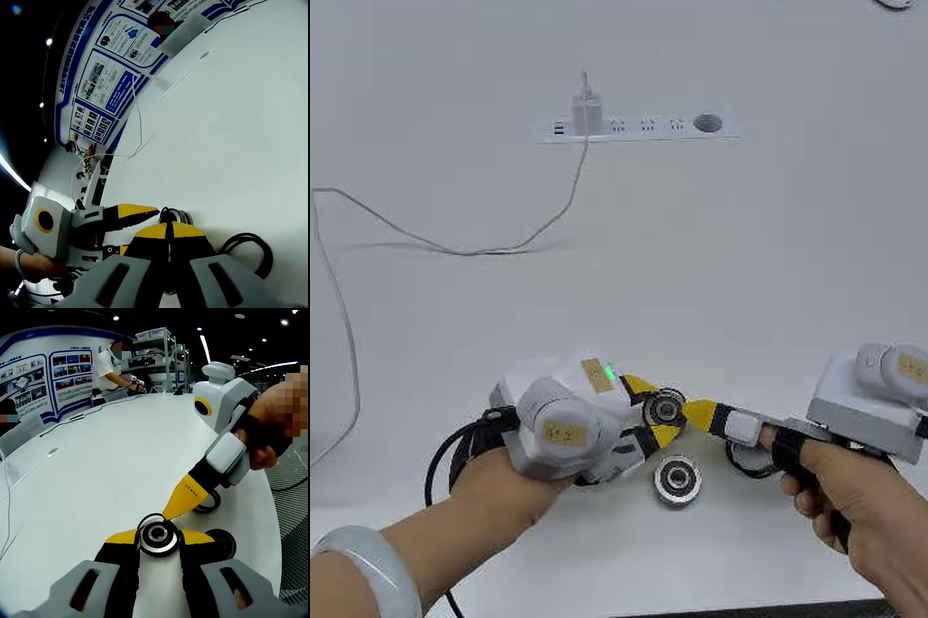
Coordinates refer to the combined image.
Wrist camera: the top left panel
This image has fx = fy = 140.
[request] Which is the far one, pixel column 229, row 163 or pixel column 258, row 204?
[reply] Pixel column 229, row 163.
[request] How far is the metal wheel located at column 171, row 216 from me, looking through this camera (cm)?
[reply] 13.7 cm.
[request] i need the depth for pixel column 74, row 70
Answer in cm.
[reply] 187.6 cm.
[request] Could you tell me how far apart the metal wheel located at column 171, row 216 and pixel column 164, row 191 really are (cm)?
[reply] 6.7 cm.
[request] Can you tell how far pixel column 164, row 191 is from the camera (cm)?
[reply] 20.4 cm.
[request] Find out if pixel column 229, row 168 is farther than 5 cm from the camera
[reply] Yep.
